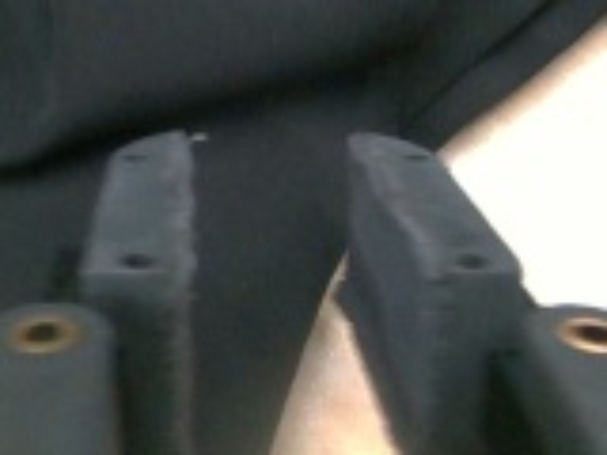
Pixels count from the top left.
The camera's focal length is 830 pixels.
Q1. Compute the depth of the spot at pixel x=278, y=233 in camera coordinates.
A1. Around 6.7 inches.

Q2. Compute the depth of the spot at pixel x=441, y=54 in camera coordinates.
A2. Around 7.6 inches.

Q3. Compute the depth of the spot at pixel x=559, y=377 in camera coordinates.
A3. Around 2.8 inches.

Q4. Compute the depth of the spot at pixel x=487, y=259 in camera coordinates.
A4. Around 3.2 inches.

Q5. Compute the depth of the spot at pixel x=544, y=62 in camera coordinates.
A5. Around 7.5 inches.

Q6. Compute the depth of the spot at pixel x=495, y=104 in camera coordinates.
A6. Around 7.4 inches.

